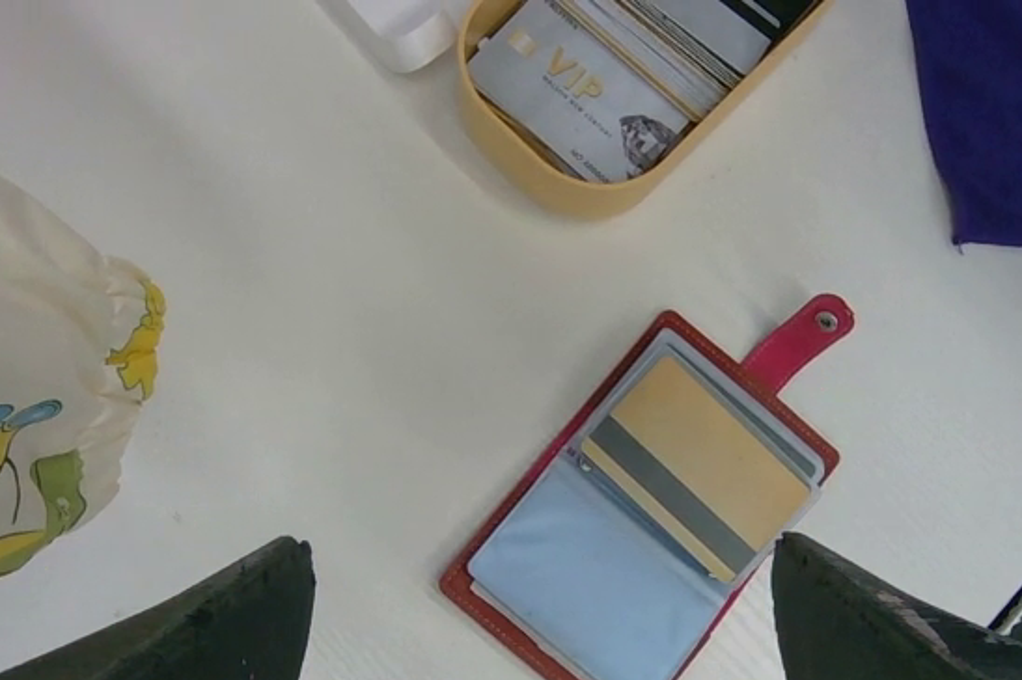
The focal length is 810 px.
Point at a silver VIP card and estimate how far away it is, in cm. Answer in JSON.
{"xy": [551, 73], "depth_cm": 33.7}
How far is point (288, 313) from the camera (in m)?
0.335
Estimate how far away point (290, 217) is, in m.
0.339
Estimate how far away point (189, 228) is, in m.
0.333
